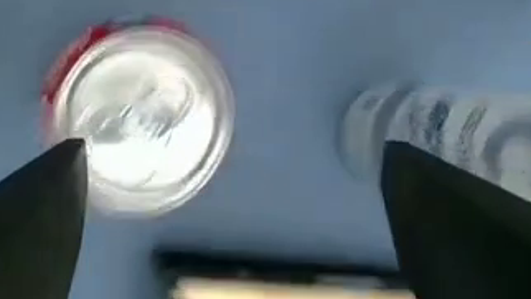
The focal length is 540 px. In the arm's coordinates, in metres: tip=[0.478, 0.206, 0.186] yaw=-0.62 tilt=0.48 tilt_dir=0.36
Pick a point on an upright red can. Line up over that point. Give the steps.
Upright red can: pixel (137, 119)
Where the gripper would land: (181, 143)
Offset right in the image ≈ -0.013 m
Offset up in the image ≈ 0.008 m
Image right, in the arm's axes = (cos(yaw), sin(yaw)) = (cos(-0.62), sin(-0.62)) = (0.814, -0.581)
Image up, in the arm's axes = (-sin(yaw), cos(yaw)) = (0.581, 0.814)
Move = offset right × image right + offset up × image up = -0.013 × (0.814, -0.581) + 0.008 × (0.581, 0.814) = (-0.006, 0.014) m
New position = tip + move = (0.478, 0.206) + (-0.006, 0.014) = (0.472, 0.220) m
Length of the move = √((-0.006)² + 0.014²) = 0.015 m
Already lined up (within 0.02 m)? 0.015 < 0.02, so yes
